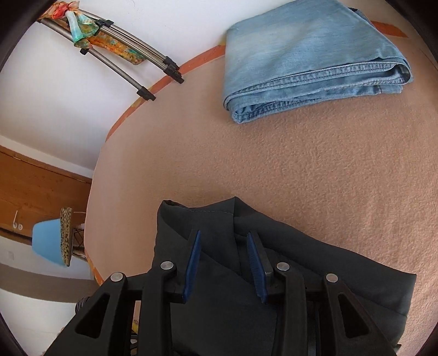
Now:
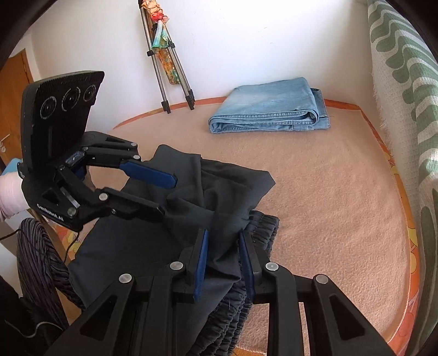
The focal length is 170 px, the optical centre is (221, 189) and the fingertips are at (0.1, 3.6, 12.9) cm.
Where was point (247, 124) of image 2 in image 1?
[305, 95]
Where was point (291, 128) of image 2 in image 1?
[377, 91]
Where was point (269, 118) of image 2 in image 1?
[340, 77]
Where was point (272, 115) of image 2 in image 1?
[344, 71]
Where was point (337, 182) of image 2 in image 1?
out of view
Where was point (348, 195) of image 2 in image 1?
out of view
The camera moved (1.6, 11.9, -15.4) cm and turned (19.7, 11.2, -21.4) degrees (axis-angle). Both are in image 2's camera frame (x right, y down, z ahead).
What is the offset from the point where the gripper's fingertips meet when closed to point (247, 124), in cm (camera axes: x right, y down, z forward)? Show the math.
In image 1: (305, 95)
Lens distortion: large, but it mostly cancels out here
With the camera's turn undone = (305, 95) rotated by (-19.7, -11.2, 21.4) degrees = (276, 189)
Disparity in y = 189 − 124 = 65 px
Pixels from centre = 189 − 189 = 0 px
Depth = (focal length × move down − pixels from centre × move ahead) / disparity = (170 × 11.9 − 0 × (-15.4)) / 65 = (2023 − 0) / 65 = 2023 / 65 = 31.1 cm
Right of the camera ≈ 5.2 cm
Down from the camera ≈ -12.8 cm
From the fingertips = (right, down, depth) − fingertips = (5.2, -12.8, 31.1) − (0.1, 3.6, 12.9) = (5.1, -16.4, 18.2) cm
Between the fingers? no
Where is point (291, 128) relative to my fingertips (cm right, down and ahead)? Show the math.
In image 1: (377, 91)
Lens distortion: large, but it mostly cancels out here
With the camera's turn undone = (377, 91) rotated by (-19.7, -11.2, 21.4) degrees = (327, 209)
Disparity in y = 209 − 128 = 81 px
Pixels from centre = 209 − 189 = 20 px
Depth = (focal length × move down − pixels from centre × move ahead) / disparity = (170 × 11.9 − 20 × (-15.4)) / 81 = (2023 − (-308)) / 81 = 2331 / 81 = 28.8 cm
Right of the camera ≈ 13.3 cm
Down from the camera ≈ -11.6 cm
From the fingertips = (right, down, depth) − fingertips = (13.3, -11.6, 28.8) − (0.1, 3.6, 12.9) = (13.2, -15.2, 15.9) cm
Between the fingers? no
